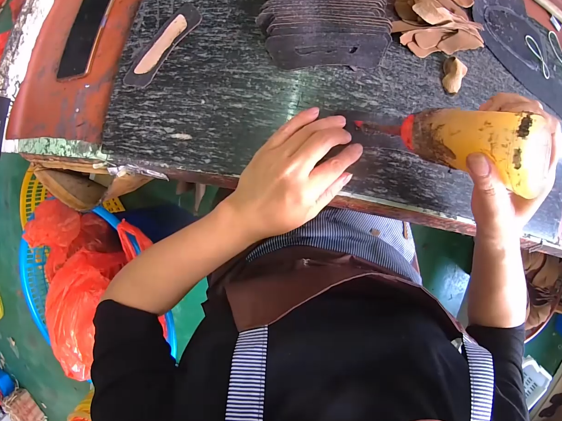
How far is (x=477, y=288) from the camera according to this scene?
0.850ft

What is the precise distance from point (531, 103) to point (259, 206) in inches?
9.34

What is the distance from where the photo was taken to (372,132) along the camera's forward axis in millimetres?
276

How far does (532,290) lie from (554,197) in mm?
745

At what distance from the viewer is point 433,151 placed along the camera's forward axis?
171 mm

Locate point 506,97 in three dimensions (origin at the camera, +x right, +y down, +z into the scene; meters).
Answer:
(0.146, -0.079, 0.132)

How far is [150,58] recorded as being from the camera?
0.275 meters

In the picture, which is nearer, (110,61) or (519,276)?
(519,276)

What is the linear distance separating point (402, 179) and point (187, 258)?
0.777 ft

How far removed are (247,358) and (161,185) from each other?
1.061 metres

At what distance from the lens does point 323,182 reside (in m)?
0.250

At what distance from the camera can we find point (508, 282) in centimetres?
21.3

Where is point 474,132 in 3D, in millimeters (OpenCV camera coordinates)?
(109, -48, 131)

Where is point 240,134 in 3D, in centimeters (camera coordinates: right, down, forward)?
(-4.2, -7.9, 28.7)

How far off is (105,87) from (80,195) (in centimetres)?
19.1

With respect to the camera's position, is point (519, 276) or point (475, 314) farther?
point (475, 314)

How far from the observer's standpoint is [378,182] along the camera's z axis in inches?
11.23

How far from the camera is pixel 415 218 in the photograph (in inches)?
12.62

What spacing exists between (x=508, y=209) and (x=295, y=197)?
17.1cm

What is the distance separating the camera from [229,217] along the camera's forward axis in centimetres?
27.5
